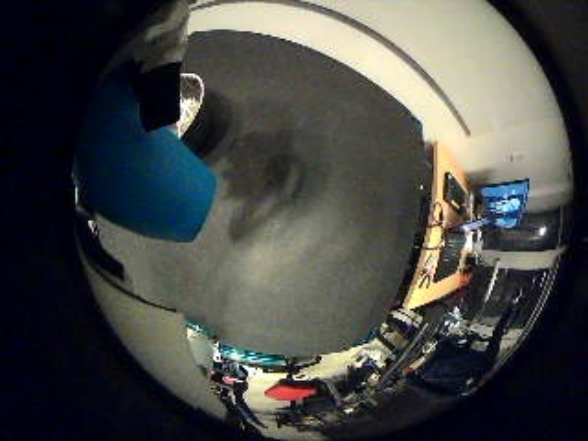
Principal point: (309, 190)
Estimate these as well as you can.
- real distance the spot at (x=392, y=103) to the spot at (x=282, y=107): 385 millimetres
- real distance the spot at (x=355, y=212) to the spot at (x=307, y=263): 153 millimetres
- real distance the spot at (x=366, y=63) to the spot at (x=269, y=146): 445 millimetres
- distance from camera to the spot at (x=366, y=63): 366 millimetres
